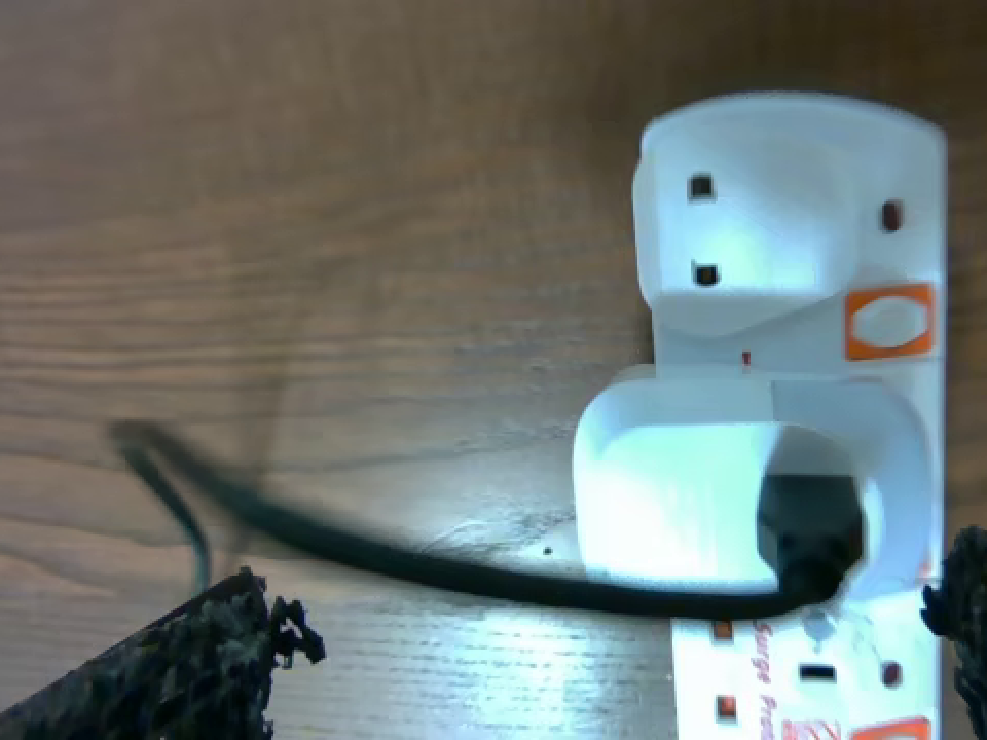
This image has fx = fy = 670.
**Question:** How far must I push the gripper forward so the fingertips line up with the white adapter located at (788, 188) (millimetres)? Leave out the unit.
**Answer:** 73

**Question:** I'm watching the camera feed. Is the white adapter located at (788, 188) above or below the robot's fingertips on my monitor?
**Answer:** above

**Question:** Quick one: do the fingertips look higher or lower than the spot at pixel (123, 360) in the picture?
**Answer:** lower

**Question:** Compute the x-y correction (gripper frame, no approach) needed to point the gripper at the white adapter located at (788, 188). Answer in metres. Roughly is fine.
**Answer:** 0.04 right / 0.05 up

